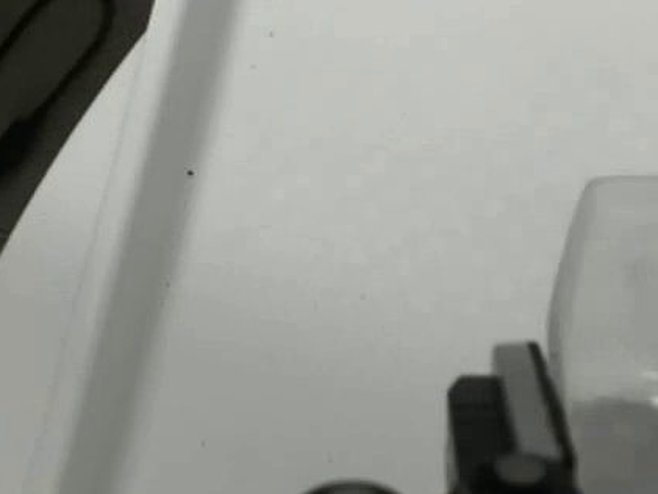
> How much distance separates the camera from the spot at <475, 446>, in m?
About 0.141 metres.
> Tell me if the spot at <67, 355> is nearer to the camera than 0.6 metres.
Yep.
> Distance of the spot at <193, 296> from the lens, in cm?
About 40.5 centimetres.
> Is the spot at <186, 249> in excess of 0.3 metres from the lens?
Yep.
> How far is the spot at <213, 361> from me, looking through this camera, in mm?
About 397 millimetres.
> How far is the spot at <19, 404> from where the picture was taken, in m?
About 0.426 metres.
